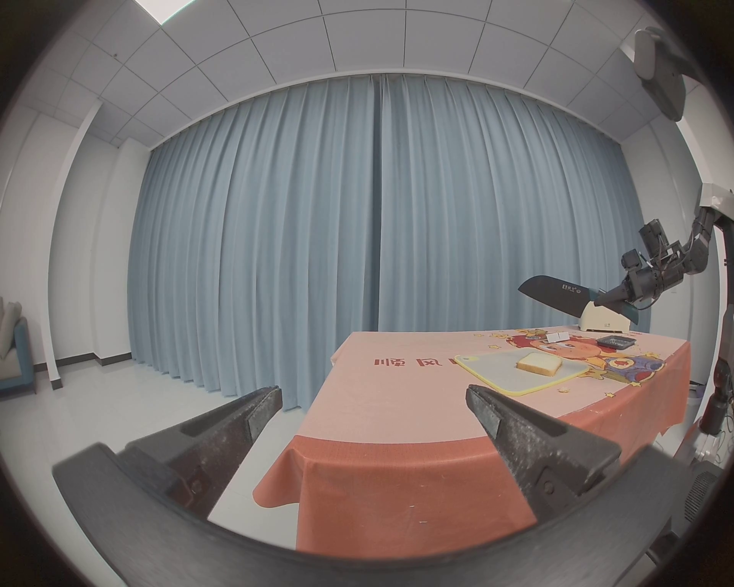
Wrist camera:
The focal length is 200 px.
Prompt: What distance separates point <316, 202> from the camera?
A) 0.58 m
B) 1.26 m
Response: B)

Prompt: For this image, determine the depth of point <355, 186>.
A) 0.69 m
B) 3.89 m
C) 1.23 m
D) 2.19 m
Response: C)

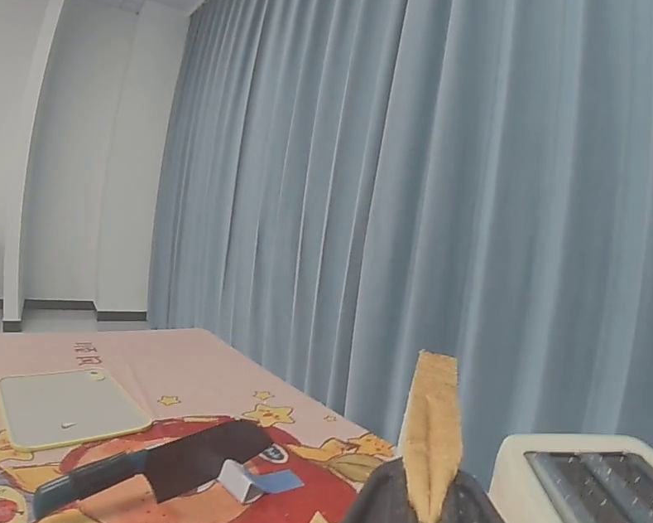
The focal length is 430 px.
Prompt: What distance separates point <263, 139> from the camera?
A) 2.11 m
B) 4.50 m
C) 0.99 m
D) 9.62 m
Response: A)

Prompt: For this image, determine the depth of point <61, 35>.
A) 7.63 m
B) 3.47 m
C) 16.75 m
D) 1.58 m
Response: B)

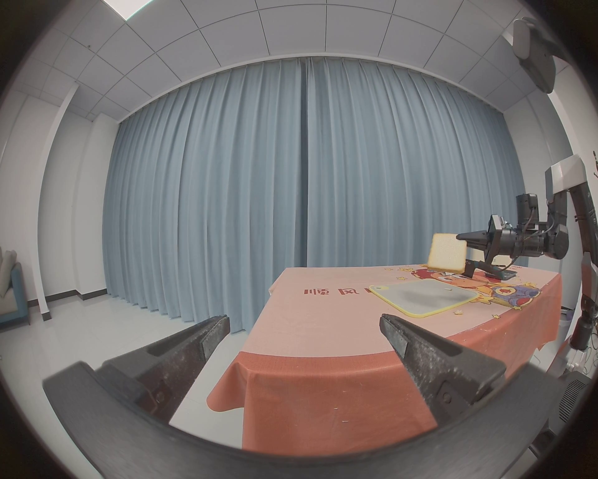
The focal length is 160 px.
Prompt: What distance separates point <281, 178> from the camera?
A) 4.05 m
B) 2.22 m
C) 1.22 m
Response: C)

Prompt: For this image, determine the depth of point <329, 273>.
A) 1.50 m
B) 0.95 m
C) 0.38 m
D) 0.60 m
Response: D)

